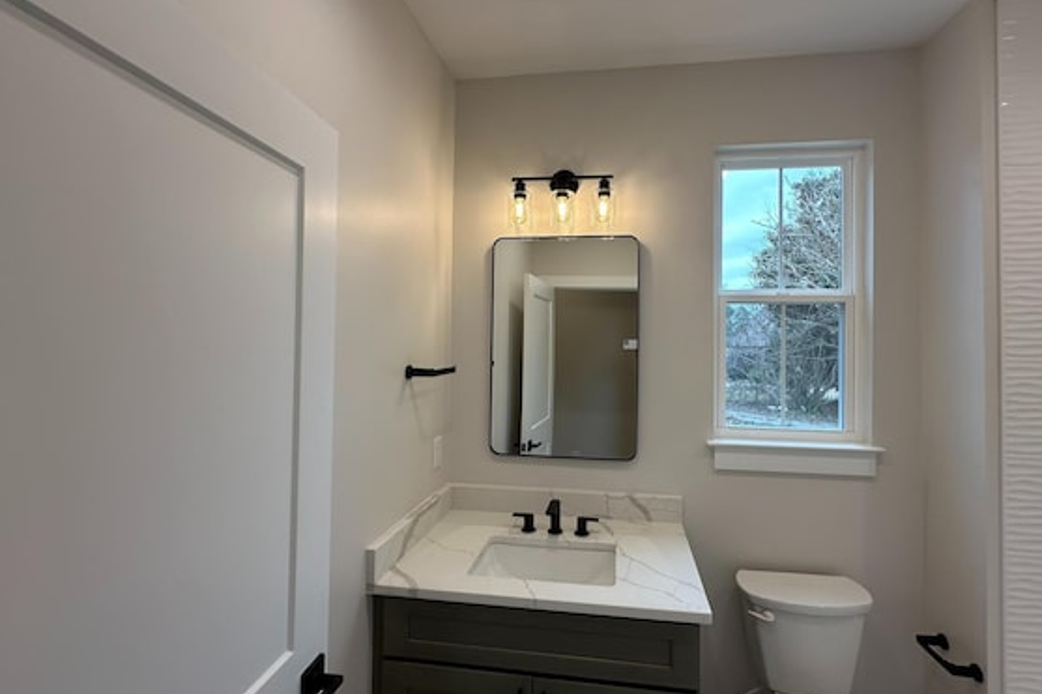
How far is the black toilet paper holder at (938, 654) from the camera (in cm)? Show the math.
Edge pixels: (923, 633), (980, 683)
Physical span ≈ 24.9 cm
Span in pixels = √((980 − 923)² + (683 − 633)²) = 76 px
Focal length ≈ 530 px
Distance from the camera = focal length × physical span ÷ span in pixels = 530 × 24.9 ÷ 76 = 173.6 cm
